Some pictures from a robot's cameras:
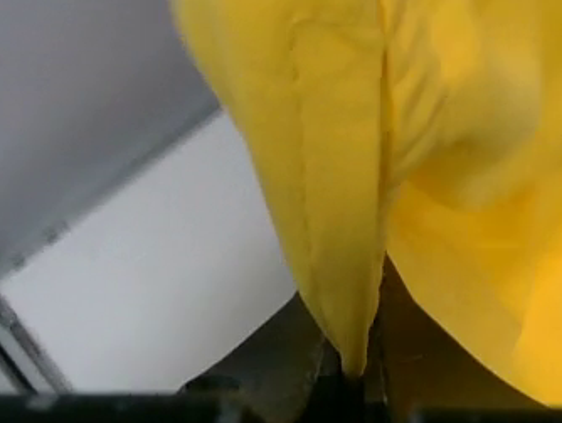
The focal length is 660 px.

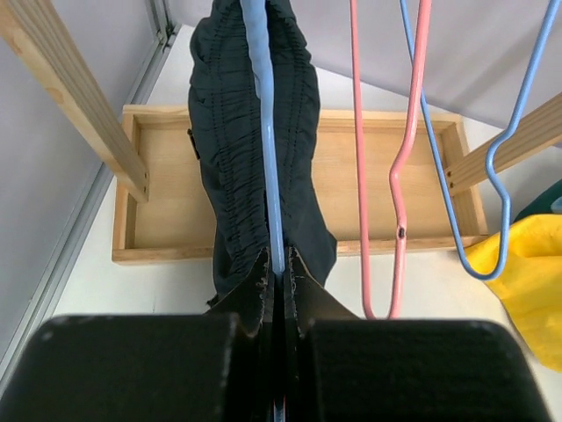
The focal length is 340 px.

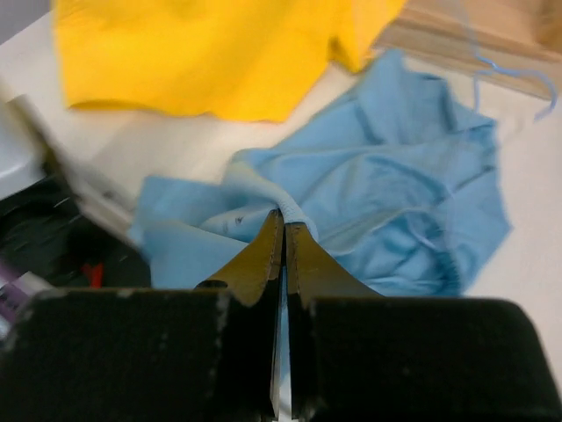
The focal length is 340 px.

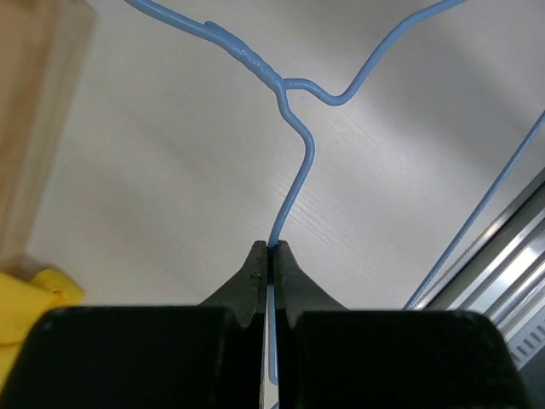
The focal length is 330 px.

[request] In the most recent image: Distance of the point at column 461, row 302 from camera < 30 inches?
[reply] yes
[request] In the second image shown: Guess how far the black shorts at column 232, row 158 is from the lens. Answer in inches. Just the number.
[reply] 9.1
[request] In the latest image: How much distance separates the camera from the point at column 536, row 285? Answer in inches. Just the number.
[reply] 14.6
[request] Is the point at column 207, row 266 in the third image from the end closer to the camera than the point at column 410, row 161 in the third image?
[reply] no
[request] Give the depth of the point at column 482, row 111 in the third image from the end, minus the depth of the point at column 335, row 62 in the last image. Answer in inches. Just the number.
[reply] 13.9
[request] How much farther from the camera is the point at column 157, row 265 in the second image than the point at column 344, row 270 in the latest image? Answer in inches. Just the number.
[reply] 6.0
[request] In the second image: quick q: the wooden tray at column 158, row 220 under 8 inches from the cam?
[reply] no
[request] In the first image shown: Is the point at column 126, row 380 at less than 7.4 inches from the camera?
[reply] no
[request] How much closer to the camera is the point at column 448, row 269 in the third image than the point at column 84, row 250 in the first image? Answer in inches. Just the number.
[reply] 6.3
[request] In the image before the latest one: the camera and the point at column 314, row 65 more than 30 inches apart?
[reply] no
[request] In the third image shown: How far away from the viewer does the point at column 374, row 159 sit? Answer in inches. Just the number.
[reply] 15.0
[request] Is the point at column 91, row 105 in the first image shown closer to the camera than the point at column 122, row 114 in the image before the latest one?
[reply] no
